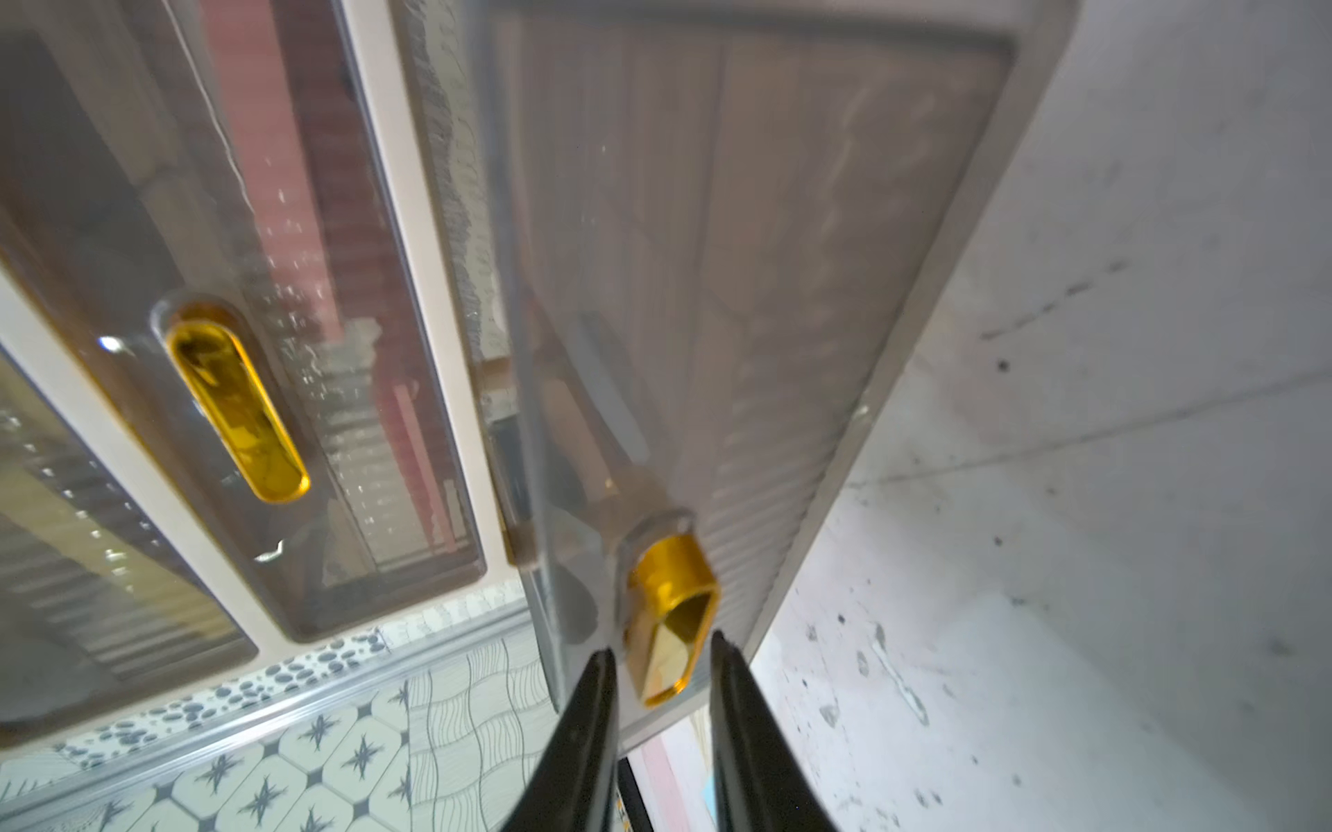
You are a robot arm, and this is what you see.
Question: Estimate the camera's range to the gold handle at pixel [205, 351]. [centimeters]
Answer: 10 centimeters

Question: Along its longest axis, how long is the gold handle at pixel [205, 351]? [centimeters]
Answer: 5 centimeters

